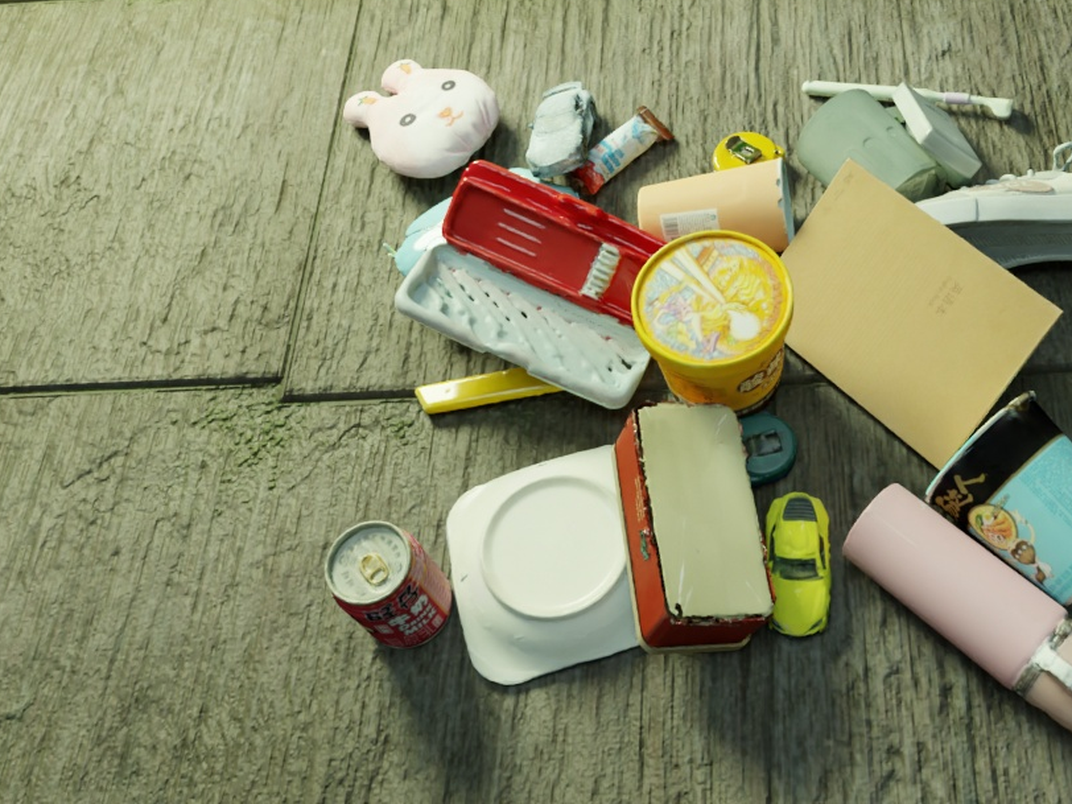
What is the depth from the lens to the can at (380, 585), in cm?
85.2
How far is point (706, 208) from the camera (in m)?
0.972
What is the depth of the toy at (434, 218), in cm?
103.4
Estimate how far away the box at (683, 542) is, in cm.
85.2
